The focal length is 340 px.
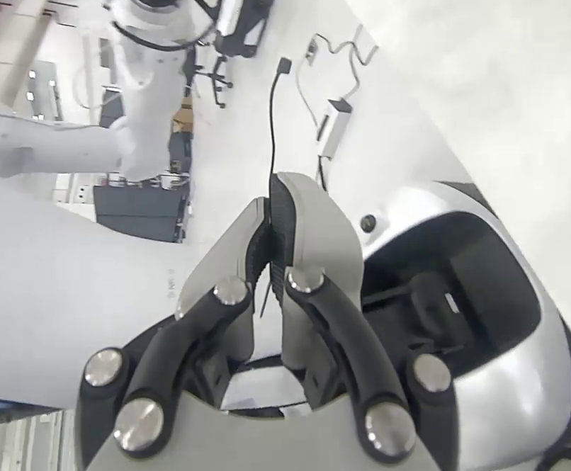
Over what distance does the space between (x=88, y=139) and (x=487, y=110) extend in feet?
1.82

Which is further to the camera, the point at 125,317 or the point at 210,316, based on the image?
the point at 125,317

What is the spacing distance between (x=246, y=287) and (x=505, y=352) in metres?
0.65

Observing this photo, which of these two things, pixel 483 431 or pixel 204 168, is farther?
pixel 204 168

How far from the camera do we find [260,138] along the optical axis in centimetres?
238.9

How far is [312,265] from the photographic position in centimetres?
9.4

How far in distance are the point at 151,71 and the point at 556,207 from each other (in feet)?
1.43

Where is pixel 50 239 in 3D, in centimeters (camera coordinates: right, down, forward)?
(-24.9, 0.6, 33.9)

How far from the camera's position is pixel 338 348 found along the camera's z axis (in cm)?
7.5

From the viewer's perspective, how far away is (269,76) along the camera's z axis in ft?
7.61

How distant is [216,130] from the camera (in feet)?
10.97

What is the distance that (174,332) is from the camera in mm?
76

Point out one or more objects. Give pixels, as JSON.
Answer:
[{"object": "thin black zip tie", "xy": [272, 134]}]

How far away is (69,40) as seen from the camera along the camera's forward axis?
4585 mm

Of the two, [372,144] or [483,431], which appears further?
[372,144]

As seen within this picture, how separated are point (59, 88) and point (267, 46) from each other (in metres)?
4.13

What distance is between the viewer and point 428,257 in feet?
2.71

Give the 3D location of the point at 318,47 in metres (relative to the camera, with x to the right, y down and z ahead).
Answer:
(0.196, -1.022, 1.742)
